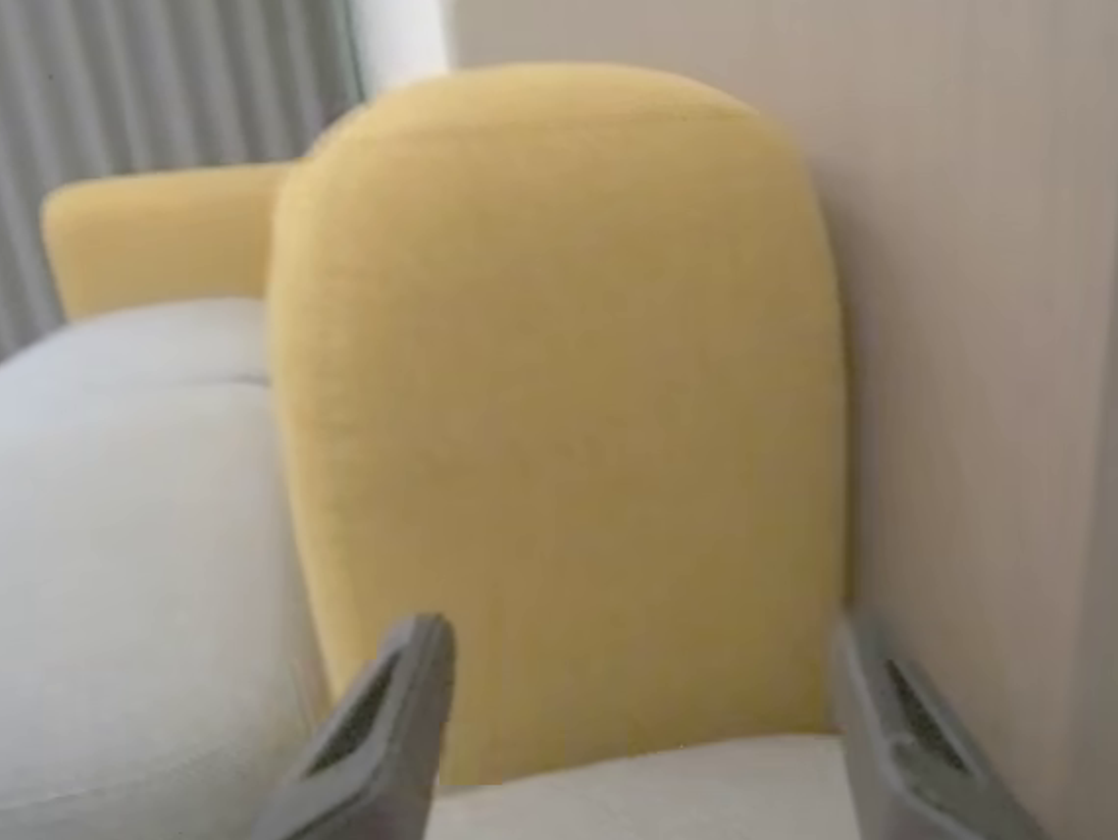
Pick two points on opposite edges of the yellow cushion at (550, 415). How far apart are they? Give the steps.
Physical size ≈ 29.5 cm
Edges: (284, 455), (843, 372)
Apparent size = √((843 - 284)² + (455 - 372)²) = 565 px
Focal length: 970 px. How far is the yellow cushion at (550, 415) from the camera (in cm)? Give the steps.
Depth = focal length × physical size / apparent size = 970 × 29.5 / 565 = 50.6 cm
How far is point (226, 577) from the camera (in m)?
0.77
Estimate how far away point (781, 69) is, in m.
0.57
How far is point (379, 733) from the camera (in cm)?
8.8
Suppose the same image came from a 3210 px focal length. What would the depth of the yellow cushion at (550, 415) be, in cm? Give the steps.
Depth = focal length × physical size / apparent size = 3210 × 29.5 / 565 = 167.6 cm
